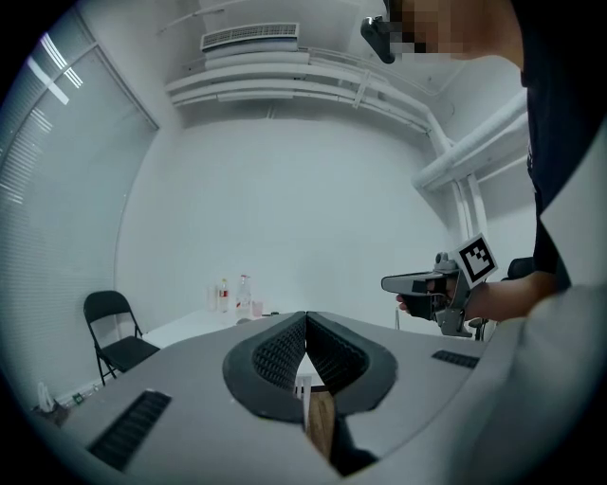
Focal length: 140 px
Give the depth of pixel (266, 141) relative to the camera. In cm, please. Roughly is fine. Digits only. 124
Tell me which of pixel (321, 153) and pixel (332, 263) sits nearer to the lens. pixel (332, 263)
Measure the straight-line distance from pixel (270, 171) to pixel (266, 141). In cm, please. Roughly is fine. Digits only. 40
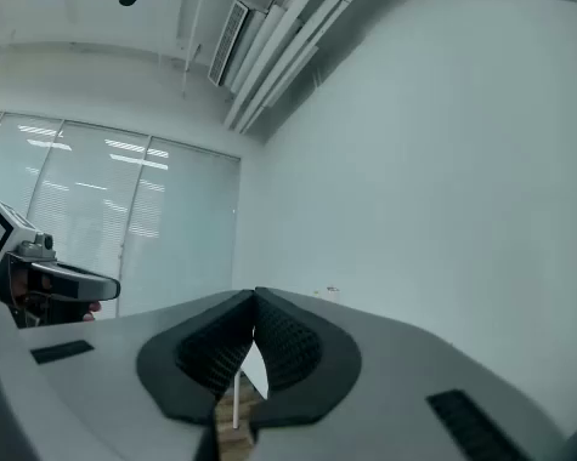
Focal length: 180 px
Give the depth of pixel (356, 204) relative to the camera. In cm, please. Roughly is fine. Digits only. 106
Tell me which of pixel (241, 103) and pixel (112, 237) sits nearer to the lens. pixel (112, 237)
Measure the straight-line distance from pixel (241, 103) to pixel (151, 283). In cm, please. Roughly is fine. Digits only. 210
